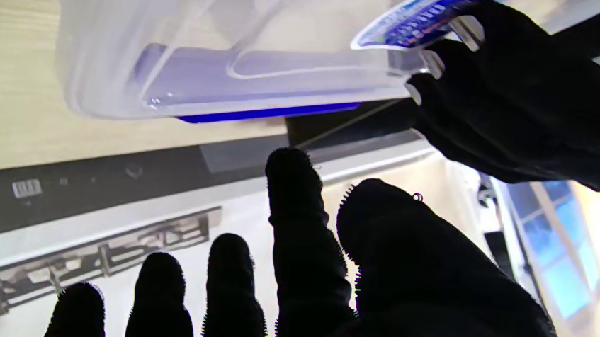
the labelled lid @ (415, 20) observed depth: 12.8 cm.
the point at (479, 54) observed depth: 13.2 cm.
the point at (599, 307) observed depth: 174.5 cm.
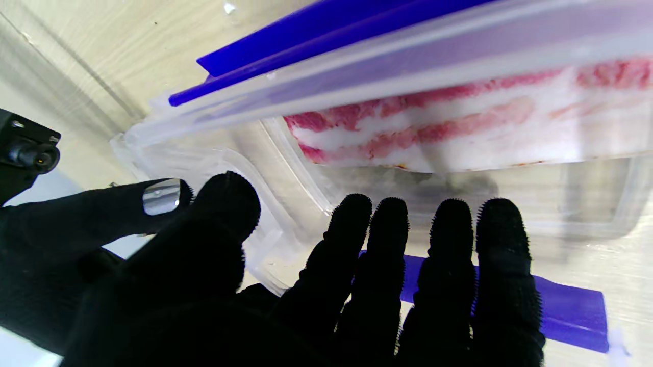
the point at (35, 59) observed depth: 24.7 cm.
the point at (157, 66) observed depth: 17.8 cm.
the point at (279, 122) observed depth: 16.8 cm.
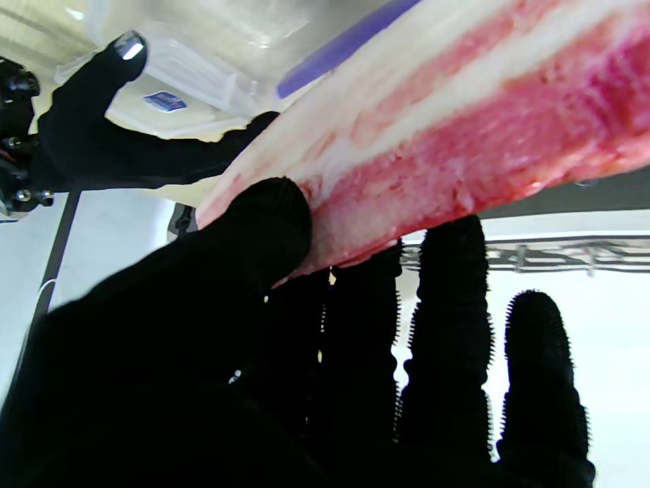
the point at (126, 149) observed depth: 25.6 cm.
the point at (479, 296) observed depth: 11.6 cm.
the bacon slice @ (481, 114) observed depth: 8.5 cm.
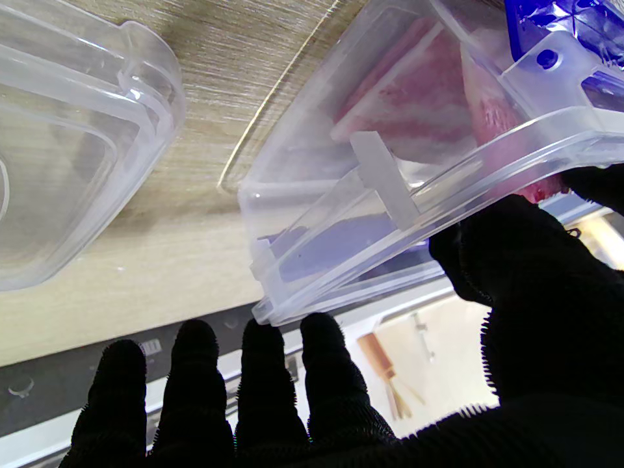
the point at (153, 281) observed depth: 27.3 cm.
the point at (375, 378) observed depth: 67.2 cm.
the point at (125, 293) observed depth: 27.1 cm.
